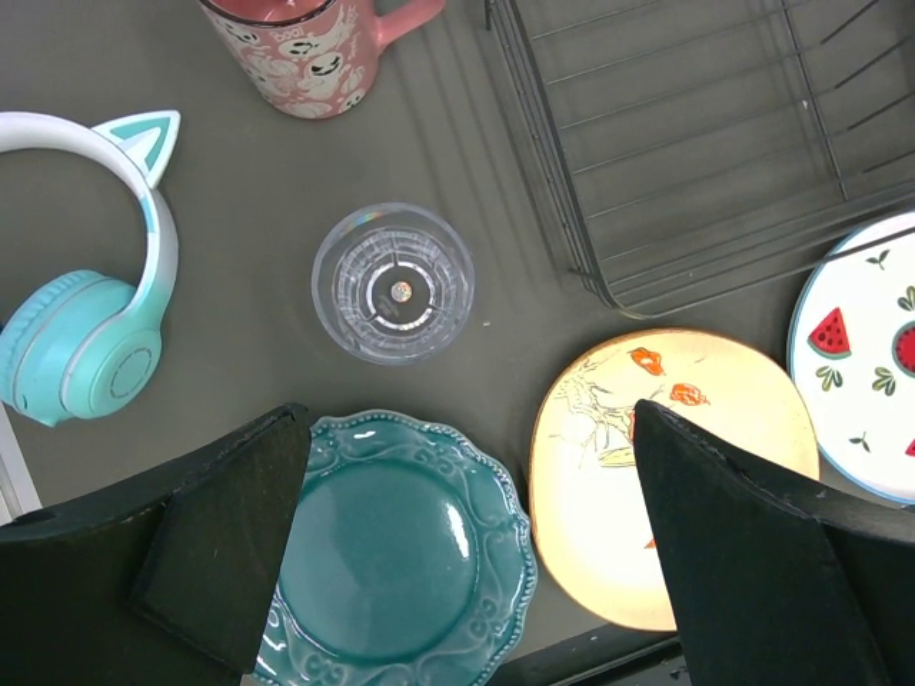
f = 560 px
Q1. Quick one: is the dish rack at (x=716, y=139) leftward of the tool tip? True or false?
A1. false

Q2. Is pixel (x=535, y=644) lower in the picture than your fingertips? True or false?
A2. true

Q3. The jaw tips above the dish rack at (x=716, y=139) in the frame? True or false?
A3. false

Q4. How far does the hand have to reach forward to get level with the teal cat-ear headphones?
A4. approximately 10.5 cm

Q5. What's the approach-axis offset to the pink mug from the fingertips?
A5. approximately 21.2 cm

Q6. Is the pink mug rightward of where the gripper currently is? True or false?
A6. false

